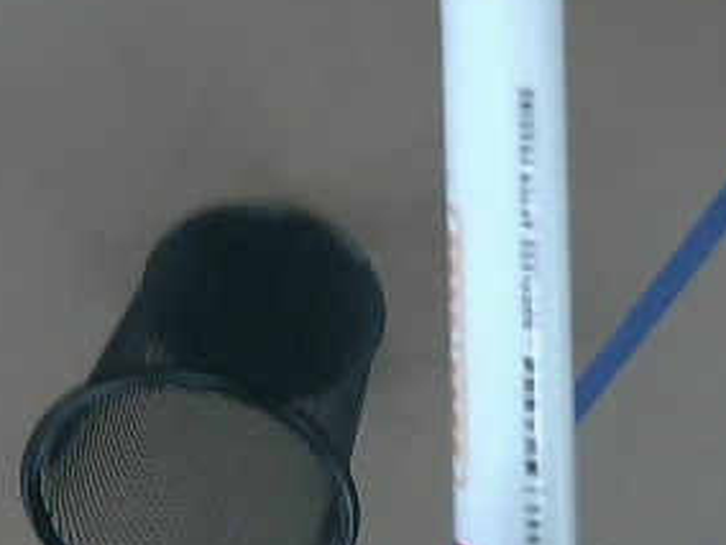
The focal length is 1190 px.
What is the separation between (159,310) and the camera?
1.229 ft

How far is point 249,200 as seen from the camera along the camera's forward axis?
402mm

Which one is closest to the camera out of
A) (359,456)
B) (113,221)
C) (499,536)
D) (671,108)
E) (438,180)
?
(499,536)

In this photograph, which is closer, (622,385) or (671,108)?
(671,108)

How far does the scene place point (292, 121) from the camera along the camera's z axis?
38.4 centimetres

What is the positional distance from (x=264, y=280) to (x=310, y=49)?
7.6 cm

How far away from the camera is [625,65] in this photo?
35.8cm

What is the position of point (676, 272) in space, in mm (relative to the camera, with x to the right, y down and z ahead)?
(105, 0, 394)

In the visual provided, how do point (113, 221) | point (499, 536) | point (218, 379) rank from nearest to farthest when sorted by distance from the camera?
point (499, 536), point (218, 379), point (113, 221)

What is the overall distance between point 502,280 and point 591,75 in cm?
24.0

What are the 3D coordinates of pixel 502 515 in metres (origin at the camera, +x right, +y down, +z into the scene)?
(0.016, 0.028, 0.139)

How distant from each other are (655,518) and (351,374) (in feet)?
0.49

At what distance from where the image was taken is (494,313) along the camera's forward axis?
0.14 meters

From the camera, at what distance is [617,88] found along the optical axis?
36.2 centimetres

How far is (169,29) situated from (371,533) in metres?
0.21

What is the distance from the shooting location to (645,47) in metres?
0.35

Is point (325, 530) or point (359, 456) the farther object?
point (359, 456)

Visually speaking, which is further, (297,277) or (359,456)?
(359,456)

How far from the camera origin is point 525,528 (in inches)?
5.44

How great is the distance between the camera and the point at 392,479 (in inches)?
18.05

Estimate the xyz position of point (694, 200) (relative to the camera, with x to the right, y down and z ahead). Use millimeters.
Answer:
(107, -23, 380)

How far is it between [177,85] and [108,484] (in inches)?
4.91

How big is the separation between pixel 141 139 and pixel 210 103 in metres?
0.03
